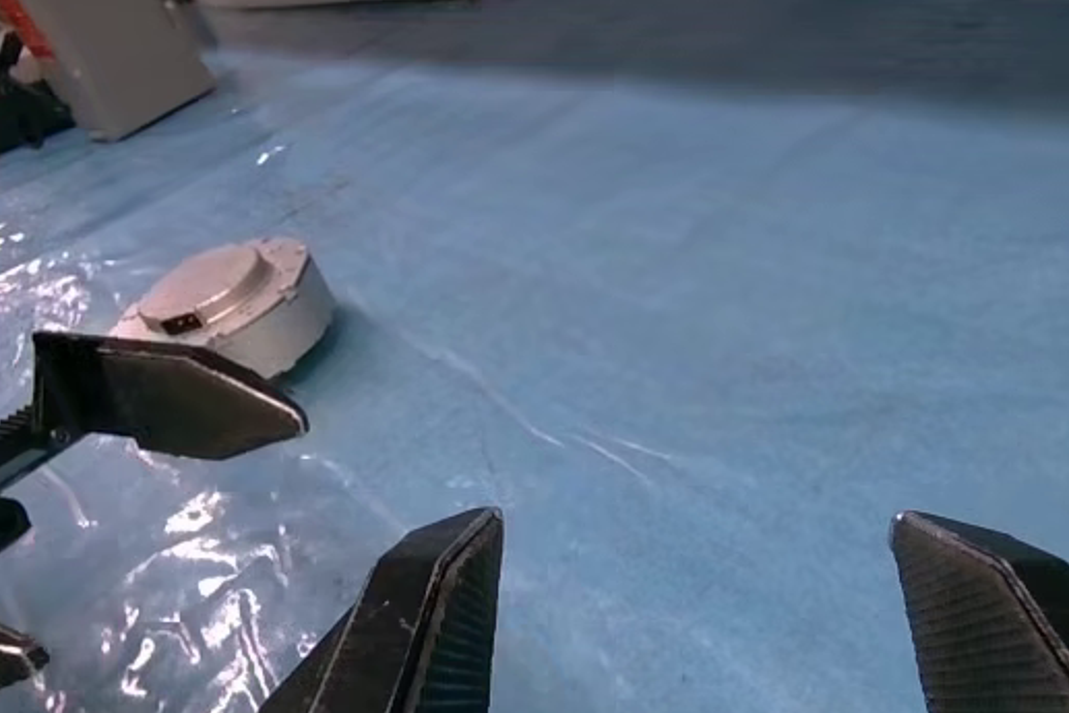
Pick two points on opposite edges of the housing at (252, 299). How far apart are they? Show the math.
Actual size ≈ 7.3 cm
Edges: (164, 276), (330, 321)
Size in pixels = √((330 − 164)² + (321 − 276)²) = 172 px
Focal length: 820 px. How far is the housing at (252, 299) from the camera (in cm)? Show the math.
Distance = focal length × actual size ÷ size in pixels = 820 × 7.3 ÷ 172 = 34.8 cm
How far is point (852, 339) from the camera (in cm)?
27.9
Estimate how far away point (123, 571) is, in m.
0.291
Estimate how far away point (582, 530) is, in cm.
24.6
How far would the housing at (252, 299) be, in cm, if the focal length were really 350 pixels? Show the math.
Distance = focal length × actual size ÷ size in pixels = 350 × 7.3 ÷ 172 = 14.9 cm
